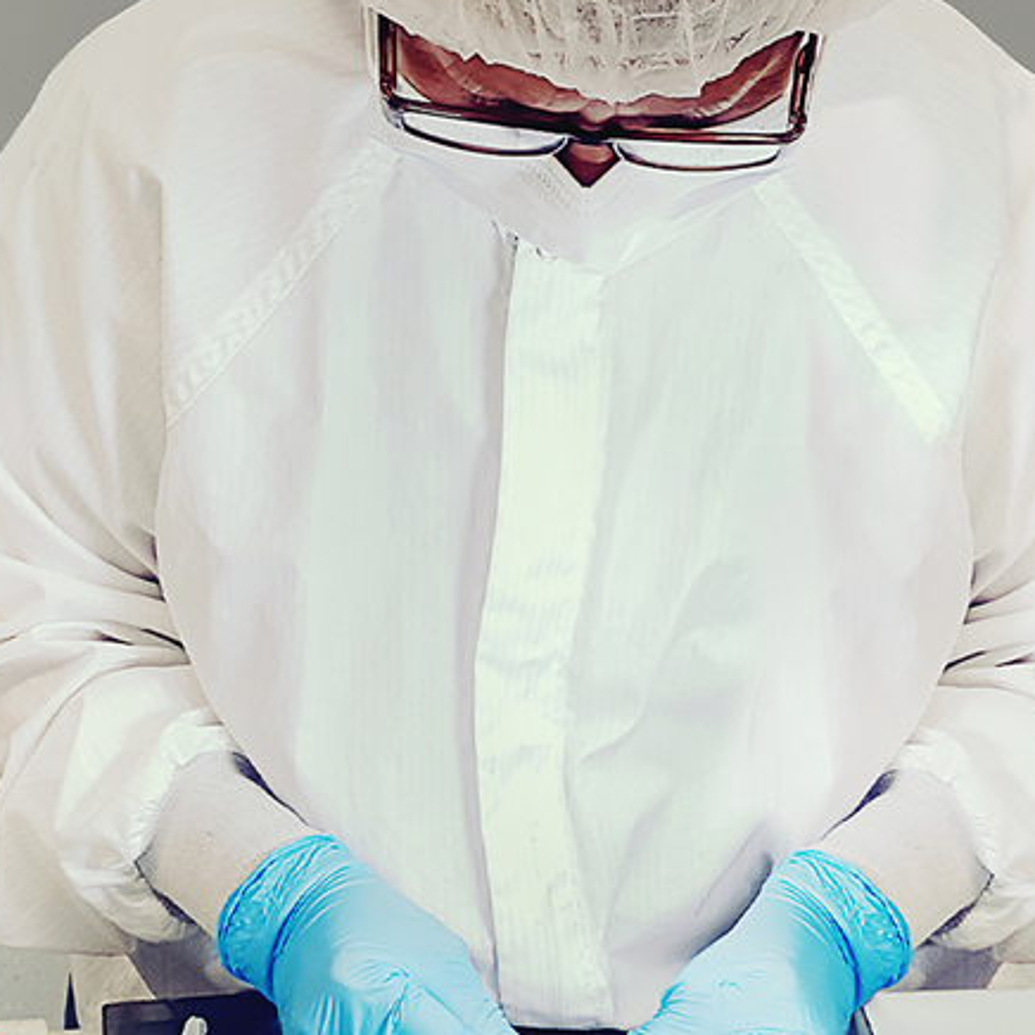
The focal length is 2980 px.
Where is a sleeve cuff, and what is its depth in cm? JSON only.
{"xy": [214, 836], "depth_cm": 112.9}
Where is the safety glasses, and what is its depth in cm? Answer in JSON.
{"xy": [613, 134], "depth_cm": 97.4}
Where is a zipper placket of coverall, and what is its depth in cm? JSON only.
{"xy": [540, 642], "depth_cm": 109.4}
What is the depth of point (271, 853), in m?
1.117
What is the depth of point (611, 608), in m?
1.103
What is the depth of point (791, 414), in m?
1.098
